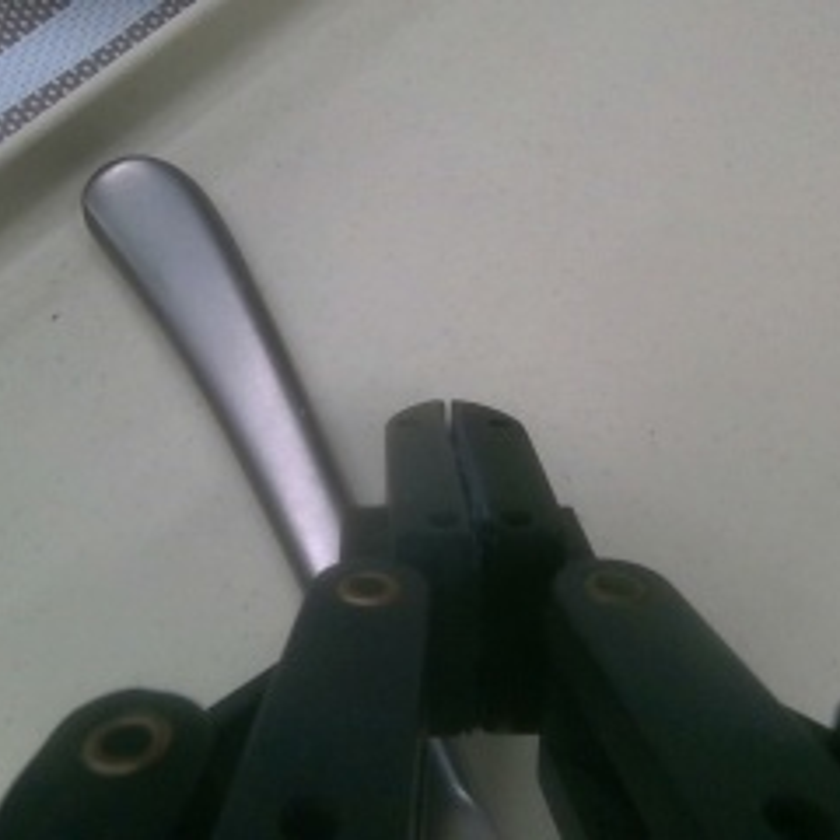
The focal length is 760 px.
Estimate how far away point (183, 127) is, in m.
0.129
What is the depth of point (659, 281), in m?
0.127
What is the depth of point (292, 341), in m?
0.121
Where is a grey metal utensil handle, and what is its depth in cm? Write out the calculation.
Position in the image: (155, 222)
Edges: (197, 379), (275, 332)
Apparent size = √((275 - 197)² + (379 - 332)²) = 91 px
Physical size ≈ 1.4 cm
Distance from the camera = focal length × physical size / apparent size = 760 × 1.4 / 91 = 11.7 cm
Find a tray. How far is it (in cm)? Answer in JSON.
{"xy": [712, 232], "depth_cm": 13.0}
